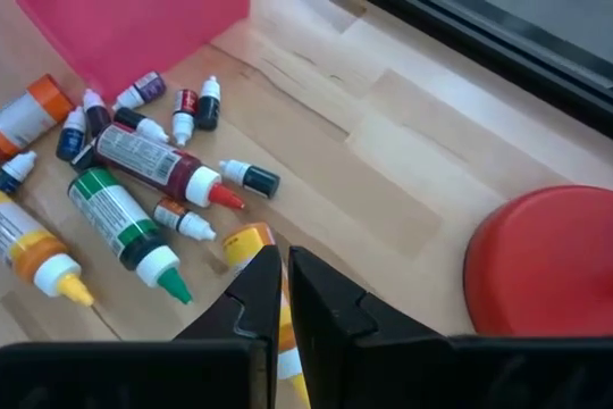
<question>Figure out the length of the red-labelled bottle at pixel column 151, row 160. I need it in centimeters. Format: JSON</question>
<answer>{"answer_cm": 12.2}</answer>
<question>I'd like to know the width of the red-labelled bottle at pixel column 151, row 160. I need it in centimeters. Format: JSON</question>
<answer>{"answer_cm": 3.4}</answer>
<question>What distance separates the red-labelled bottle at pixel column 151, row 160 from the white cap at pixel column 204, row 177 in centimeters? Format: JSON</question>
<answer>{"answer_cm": 4.2}</answer>
